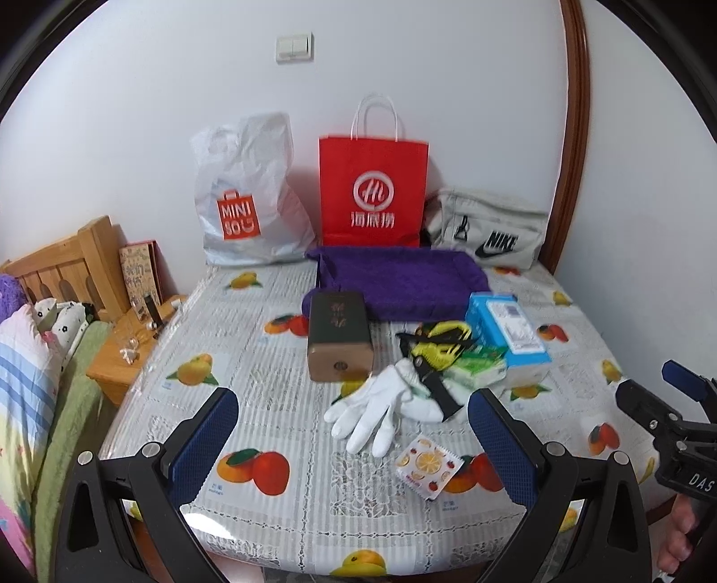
From the camera's point of view, how much farther is the purple plush tray near 403,278 than the white plastic shopping bag near 246,197 in cm? Leave out the unit. Answer: 9.6
Which is the closer of the two, point 159,311 or the white fabric glove near 376,405? Answer: white fabric glove near 376,405
What depth does the camera see the grey waist bag near 488,228 at in cm? Leave out the unit. Answer: 57.5
Camera distance of the red paper bag near 372,188 in cm? Leave out the unit. Answer: 54.2
Straight-line distance, the grey waist bag near 488,228 to the purple plush tray near 403,278 in cm? Leave out the unit. Answer: 25.1
Of point 201,516 and point 138,315, which lies nearer to the camera? Answer: point 201,516
